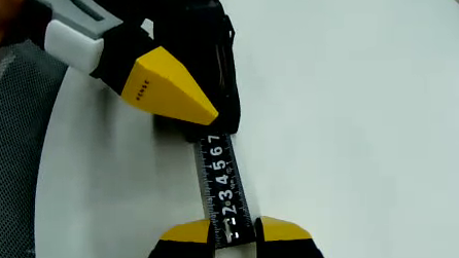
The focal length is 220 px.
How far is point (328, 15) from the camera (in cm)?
24.8
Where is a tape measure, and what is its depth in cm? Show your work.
Location: (220, 185)
Endpoints: (202, 196), (241, 185)
Size in pixels = √((241 - 202)² + (196 - 185)²) = 41 px
Real size ≈ 2.4 cm
Distance from the camera = focal length · real size / size in pixels = 220 · 2.4 / 41 = 12.9 cm
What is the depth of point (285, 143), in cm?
15.3
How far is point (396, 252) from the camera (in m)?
0.100
